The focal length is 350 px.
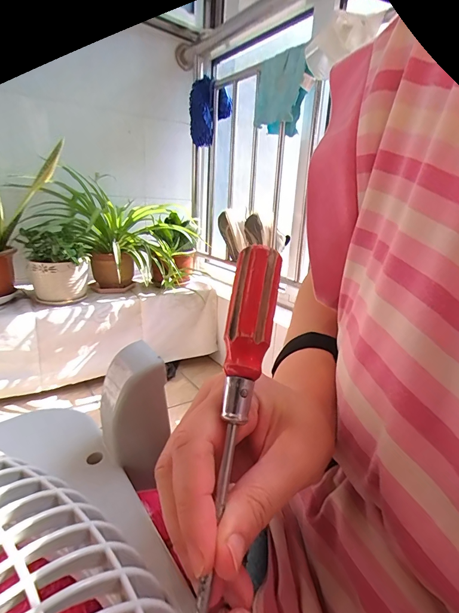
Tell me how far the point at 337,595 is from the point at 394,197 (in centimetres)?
23.5

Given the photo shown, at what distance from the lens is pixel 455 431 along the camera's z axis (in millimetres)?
145

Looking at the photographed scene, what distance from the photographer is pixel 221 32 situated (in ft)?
3.69

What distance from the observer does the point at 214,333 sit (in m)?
1.29

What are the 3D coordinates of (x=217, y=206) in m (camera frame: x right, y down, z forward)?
(-0.045, -0.386, 1.360)

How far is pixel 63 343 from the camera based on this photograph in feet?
3.41

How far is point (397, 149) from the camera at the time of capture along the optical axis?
0.21 meters

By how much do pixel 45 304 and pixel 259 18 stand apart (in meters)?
1.07

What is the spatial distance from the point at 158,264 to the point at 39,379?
20.07 inches

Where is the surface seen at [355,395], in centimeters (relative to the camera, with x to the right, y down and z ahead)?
(7.0, 4.9, 19.3)

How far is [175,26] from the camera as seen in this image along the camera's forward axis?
4.279 feet

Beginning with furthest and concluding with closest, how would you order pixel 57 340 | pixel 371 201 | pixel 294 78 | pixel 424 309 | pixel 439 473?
pixel 57 340
pixel 294 78
pixel 371 201
pixel 424 309
pixel 439 473

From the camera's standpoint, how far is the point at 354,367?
0.20m

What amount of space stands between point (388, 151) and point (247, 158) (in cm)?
111.4

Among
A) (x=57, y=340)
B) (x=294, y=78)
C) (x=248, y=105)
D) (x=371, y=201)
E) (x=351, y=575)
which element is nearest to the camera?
(x=351, y=575)

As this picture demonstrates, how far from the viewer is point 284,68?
0.94 m

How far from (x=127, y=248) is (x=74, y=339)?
0.35m

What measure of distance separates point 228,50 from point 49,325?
3.868 ft

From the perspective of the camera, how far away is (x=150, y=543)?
0.16 metres

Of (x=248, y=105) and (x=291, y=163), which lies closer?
(x=291, y=163)

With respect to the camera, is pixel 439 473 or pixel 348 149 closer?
pixel 439 473

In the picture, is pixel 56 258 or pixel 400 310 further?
pixel 56 258

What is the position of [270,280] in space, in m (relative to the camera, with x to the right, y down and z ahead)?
(0.019, -0.012, 0.163)
